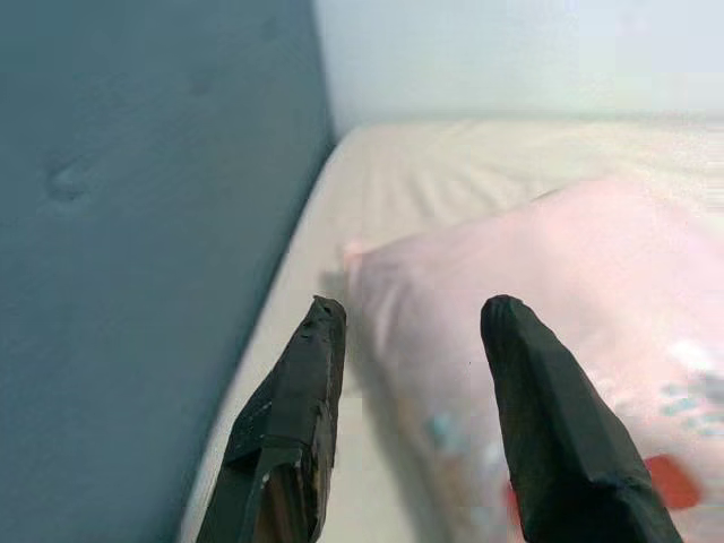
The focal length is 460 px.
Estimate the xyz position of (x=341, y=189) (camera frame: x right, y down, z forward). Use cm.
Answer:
(-4.5, -13.5, 77.8)

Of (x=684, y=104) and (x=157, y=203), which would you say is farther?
(x=684, y=104)

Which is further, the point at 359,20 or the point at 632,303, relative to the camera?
the point at 359,20

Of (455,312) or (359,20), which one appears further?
(359,20)

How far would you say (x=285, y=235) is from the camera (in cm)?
71.1

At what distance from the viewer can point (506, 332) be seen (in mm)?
93

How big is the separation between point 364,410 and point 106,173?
32.0cm

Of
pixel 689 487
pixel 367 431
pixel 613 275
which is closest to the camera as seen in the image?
pixel 689 487

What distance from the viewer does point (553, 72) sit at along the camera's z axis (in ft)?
2.758

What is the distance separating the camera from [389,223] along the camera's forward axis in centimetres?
70.3

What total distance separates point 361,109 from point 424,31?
0.185 m

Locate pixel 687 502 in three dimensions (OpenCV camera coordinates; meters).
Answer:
(0.169, 0.124, 0.245)

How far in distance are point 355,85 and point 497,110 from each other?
10.94 inches

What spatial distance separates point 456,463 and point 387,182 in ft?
1.757

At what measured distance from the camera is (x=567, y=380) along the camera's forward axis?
0.075 metres

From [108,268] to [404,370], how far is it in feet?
0.834

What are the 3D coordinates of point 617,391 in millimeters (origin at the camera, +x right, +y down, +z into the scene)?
(159, 78, 294)

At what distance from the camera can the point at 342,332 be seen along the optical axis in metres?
0.100

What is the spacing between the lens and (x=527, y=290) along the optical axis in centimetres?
37.6

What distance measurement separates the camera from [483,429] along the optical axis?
0.317 m

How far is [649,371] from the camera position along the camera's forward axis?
11.79 inches

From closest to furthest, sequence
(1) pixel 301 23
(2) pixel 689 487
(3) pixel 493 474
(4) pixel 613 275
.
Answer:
(2) pixel 689 487 → (3) pixel 493 474 → (4) pixel 613 275 → (1) pixel 301 23

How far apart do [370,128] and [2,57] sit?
27.19 inches
